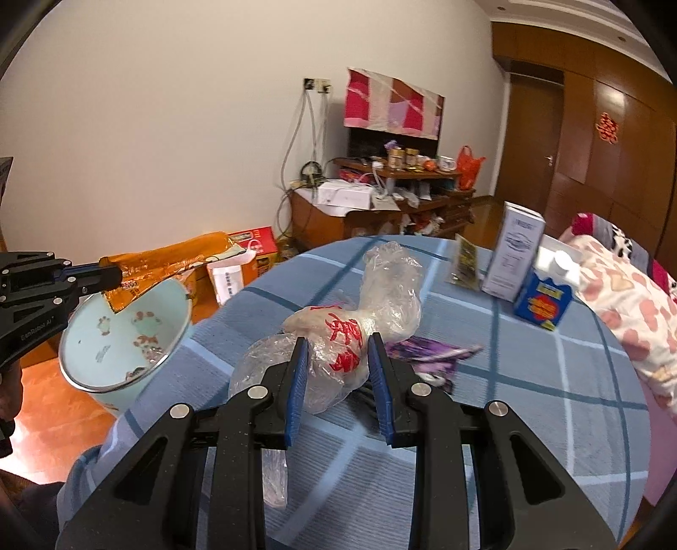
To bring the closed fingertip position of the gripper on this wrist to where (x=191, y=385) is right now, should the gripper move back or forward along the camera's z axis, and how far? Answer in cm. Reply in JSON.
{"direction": "forward", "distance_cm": 5.6}

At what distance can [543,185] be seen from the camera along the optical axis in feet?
8.330

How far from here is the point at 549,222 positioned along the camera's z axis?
2.350m

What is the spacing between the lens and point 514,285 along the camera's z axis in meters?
0.303

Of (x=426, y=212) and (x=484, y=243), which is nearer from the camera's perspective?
(x=426, y=212)

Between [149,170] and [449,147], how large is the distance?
8.347 ft

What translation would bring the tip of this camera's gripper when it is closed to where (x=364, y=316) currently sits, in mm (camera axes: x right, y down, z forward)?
(14, -17, 2)

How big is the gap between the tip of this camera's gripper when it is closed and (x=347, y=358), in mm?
16

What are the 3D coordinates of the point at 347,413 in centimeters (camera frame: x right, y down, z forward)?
(1.0, 10.8, 18.8)

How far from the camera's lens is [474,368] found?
224 mm

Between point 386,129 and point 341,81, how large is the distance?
16.63 inches

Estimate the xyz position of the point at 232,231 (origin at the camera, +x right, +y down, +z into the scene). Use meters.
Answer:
(-0.572, -0.257, 1.367)

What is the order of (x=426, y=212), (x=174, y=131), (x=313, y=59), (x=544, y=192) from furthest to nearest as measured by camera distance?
(x=544, y=192) → (x=426, y=212) → (x=313, y=59) → (x=174, y=131)

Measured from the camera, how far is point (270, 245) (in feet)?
4.093

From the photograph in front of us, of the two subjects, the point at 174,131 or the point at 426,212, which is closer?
the point at 174,131

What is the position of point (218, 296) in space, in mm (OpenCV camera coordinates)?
(-509, 82, 1067)

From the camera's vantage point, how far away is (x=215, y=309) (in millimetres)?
1118

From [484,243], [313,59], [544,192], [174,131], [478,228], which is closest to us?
[174,131]

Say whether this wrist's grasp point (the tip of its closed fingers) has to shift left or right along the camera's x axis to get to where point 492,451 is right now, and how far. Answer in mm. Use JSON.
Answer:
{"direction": "right", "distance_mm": 40}

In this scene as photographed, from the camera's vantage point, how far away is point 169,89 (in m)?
0.784

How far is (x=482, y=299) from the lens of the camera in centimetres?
31.7

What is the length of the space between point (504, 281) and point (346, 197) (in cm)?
90.9

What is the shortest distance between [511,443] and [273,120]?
4.897ft

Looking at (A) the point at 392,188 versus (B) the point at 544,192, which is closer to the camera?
(A) the point at 392,188

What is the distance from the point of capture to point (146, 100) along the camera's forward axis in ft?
2.430

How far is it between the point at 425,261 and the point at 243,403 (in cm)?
36.5

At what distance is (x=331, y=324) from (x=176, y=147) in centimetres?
130.3
